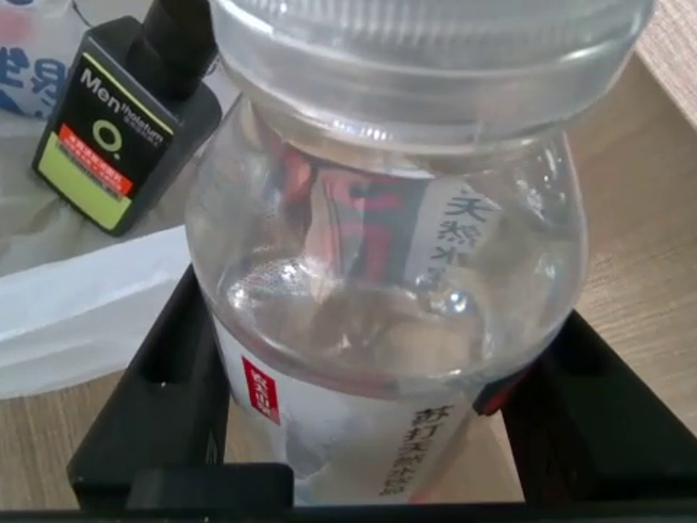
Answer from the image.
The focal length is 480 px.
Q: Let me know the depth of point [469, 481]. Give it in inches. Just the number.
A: 14.2
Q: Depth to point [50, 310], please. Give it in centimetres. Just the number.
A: 19.1
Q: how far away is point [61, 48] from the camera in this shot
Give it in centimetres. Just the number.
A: 26.0
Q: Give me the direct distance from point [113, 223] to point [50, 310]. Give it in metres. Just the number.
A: 0.072
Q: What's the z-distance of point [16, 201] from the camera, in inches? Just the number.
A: 9.0
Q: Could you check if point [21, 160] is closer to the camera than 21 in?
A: yes
